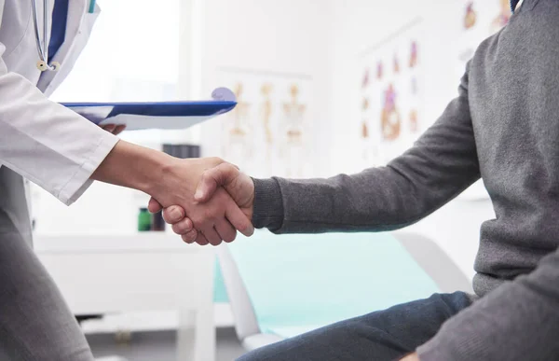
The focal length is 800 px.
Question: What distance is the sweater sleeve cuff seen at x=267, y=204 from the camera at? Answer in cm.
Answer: Estimated at 123.0 centimetres.

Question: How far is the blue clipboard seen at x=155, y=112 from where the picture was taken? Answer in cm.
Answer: Looks like 122.9 centimetres.

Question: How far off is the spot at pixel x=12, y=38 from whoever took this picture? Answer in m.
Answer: It's 1.183 metres away.

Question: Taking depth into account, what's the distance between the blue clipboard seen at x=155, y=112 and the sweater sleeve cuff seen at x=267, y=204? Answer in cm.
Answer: 22.3 centimetres or so.

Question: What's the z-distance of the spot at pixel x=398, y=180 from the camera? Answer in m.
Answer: Around 1.281 metres.

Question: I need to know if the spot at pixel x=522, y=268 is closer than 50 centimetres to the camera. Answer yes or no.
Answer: no

